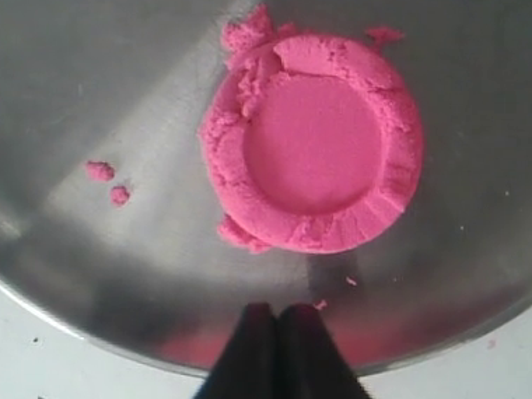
What translation vector, in centimeters, points from the camera to the pink dough? Axes: x right, y up, z backward.
Answer:
[1.2, 0.8, -19.3]
